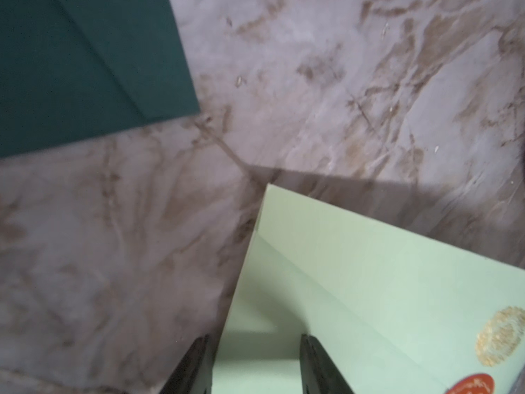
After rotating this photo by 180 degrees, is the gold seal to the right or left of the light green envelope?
left

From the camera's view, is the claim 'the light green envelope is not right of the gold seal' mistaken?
no

